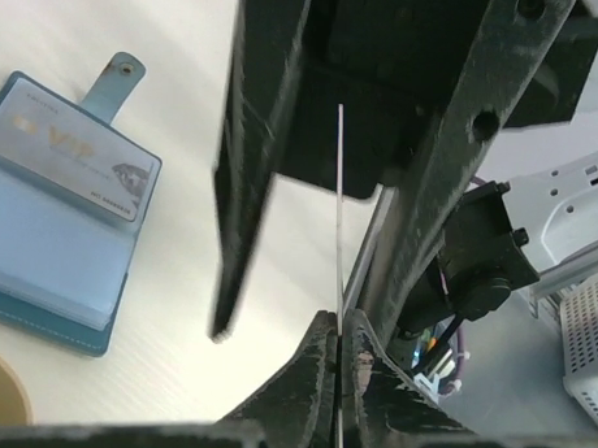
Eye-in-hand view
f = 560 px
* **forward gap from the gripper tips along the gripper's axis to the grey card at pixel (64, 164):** 0.16 metres.
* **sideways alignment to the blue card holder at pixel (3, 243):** Left: 0.17 metres.
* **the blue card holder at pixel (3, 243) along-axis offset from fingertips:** 0.10 metres.
